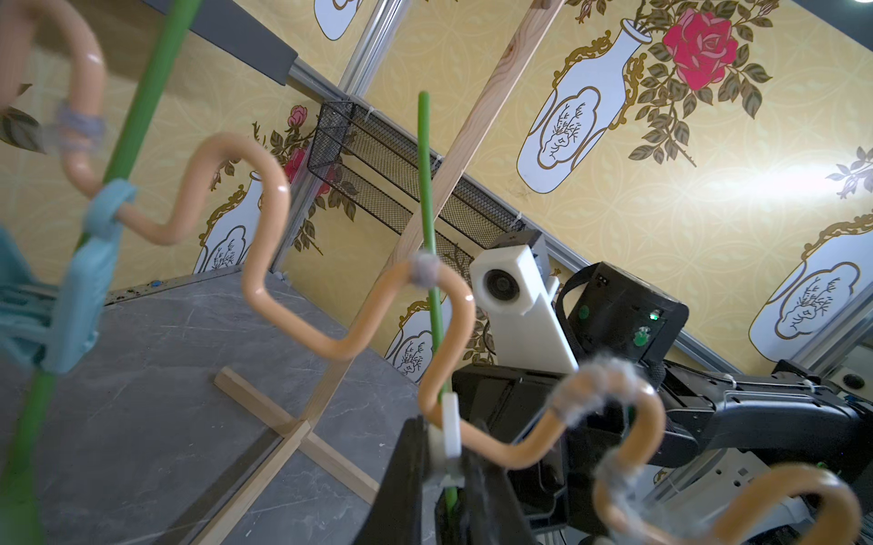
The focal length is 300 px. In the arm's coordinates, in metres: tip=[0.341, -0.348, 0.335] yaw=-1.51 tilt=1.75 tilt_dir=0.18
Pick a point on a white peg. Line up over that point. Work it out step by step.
White peg: pixel (450, 424)
Going straight down, the gripper lands: below the picture
Error right in the picture ≈ -0.005 m
Error up in the picture ≈ -0.012 m (measured in the arm's xy plane; from this camera angle, the point appears above the landing spot)
Picture right, in the arm's axes = (cos(yaw), sin(yaw)) = (cos(-1.51), sin(-1.51)) = (0.061, -0.998)
Picture up, in the arm's axes = (-sin(yaw), cos(yaw)) = (0.998, 0.061)
Move = error right × picture right + error up × picture up = -0.005 × (0.061, -0.998) + (-0.012) × (0.998, 0.061) = (-0.012, 0.004) m
Goal = tip + move = (0.341, -0.348) + (-0.012, 0.004) = (0.329, -0.344) m
Distance to move = √((-0.012)² + 0.004²) = 0.013 m
Lined up already (within 0.02 m)? 0.013 < 0.02, so yes
